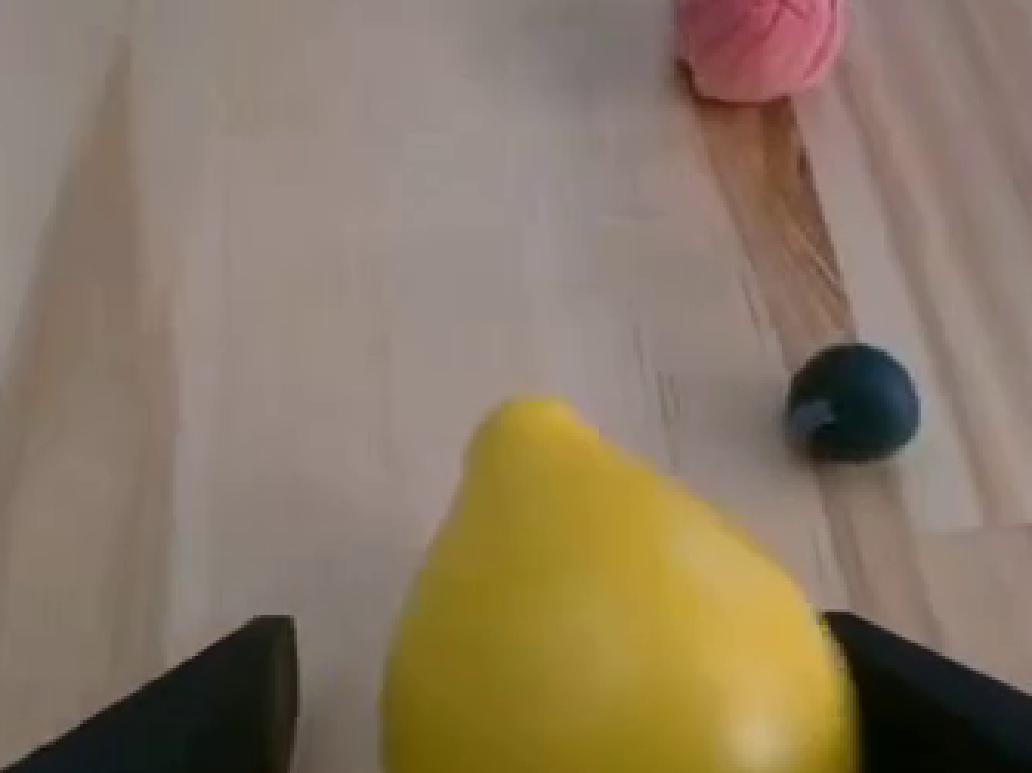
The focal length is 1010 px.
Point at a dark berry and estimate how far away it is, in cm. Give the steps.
Pixel: (854, 403)
Opposite edges: (786, 401), (919, 401)
Size in pixels = 919 - 786 = 133 px
True size ≈ 1.6 cm
Distance = focal length × true size / size in pixels = 1010 × 1.6 / 133 = 12.2 cm
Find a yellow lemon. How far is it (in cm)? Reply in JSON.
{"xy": [610, 746], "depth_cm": 7.2}
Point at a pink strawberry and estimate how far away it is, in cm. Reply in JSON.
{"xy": [761, 4], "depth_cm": 14.0}
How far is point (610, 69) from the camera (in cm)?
15.9
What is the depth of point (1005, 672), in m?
0.119
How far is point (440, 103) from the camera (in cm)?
15.7
